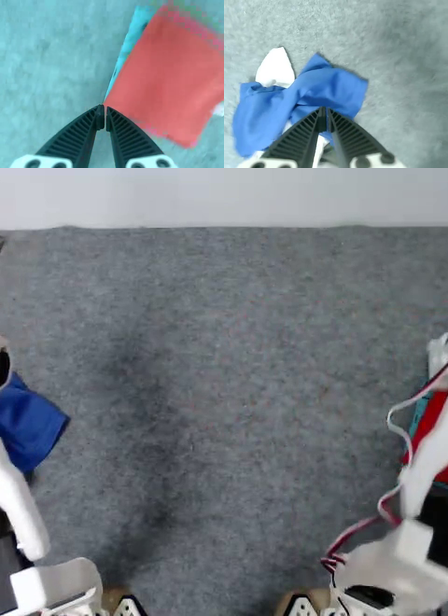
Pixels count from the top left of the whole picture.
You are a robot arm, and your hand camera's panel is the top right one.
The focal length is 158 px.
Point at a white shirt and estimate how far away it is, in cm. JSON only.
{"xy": [275, 67], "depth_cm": 28.7}
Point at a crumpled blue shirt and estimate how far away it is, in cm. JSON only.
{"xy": [326, 89], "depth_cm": 25.4}
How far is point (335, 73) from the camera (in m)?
0.256
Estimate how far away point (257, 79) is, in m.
0.301
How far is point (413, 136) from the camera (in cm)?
25.8
